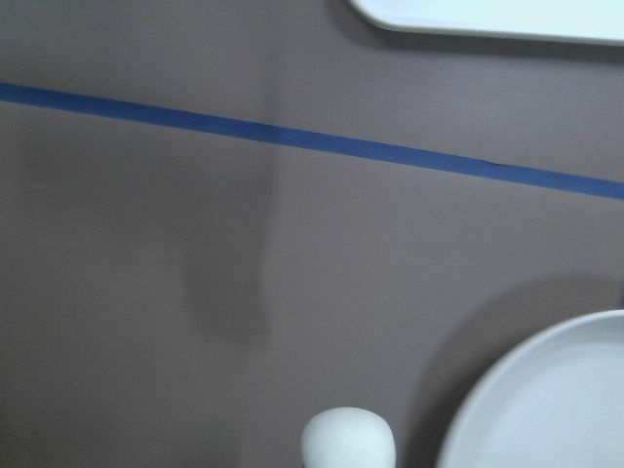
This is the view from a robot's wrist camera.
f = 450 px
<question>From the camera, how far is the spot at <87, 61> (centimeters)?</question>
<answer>about 25 centimeters</answer>
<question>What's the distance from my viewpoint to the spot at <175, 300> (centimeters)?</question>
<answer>about 26 centimeters</answer>
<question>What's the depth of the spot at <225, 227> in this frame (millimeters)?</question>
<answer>about 261 millimeters</answer>
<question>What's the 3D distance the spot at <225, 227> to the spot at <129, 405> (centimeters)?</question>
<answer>about 12 centimeters</answer>
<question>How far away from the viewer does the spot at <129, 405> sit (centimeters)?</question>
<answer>about 26 centimeters</answer>
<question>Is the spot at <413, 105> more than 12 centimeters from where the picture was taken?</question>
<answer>yes</answer>
